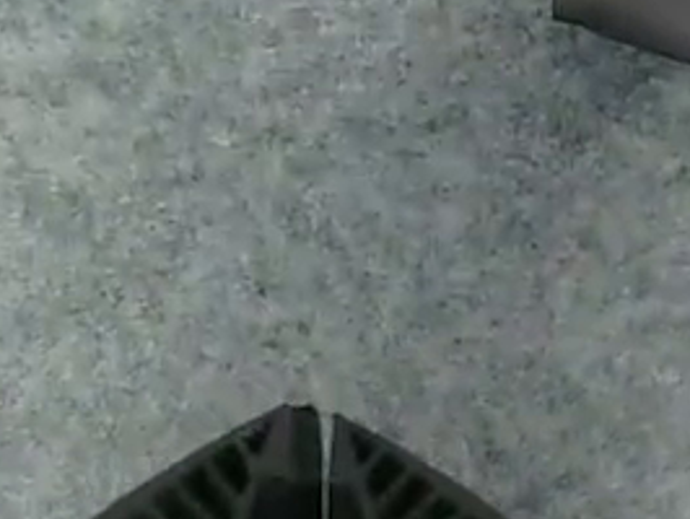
what depth is the surface at column 582, row 445 at
Write numbers in words.
Twenty-six centimetres.

Depth reading at the surface at column 551, row 29? Write numbers in words.
Twenty-eight centimetres.

Report the depth value at the surface at column 460, row 133. Write numbers in words.
Twenty-eight centimetres.

what depth is the surface at column 426, row 211 at
Write numbers in words.
Twenty-seven centimetres.

Need depth of the surface at column 649, row 229 from the camera. Write numbers in words.
Twenty-seven centimetres.

what is distance between the surface at column 582, row 445 and the surface at column 649, row 229
Write numbers in words.
Five centimetres.

What's the length of the vector from the surface at column 79, row 102 to the surface at column 426, row 211? Write numbers in words.
Nine centimetres.

